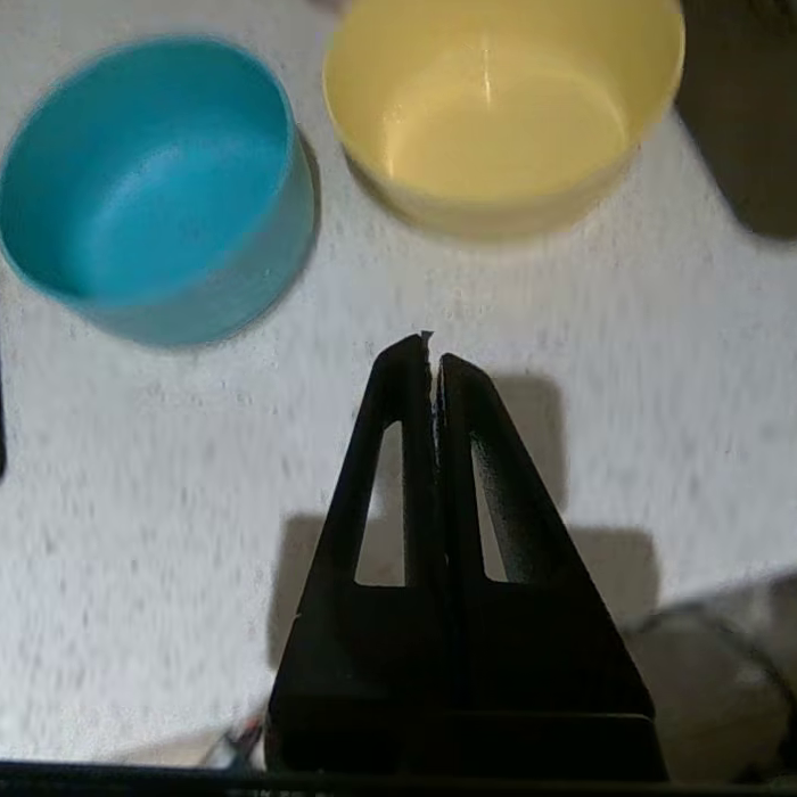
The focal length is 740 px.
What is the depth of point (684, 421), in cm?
23.9
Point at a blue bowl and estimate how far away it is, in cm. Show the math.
Position in the image: (159, 189)
Endpoints: (37, 107), (303, 269)
Apparent size = √((303 − 37)² + (269 − 107)²) = 311 px
Physical size ≈ 12.4 cm
Depth = focal length × physical size / apparent size = 740 × 12.4 / 311 = 29.5 cm
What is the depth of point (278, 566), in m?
0.25
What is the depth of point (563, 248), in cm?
26.7
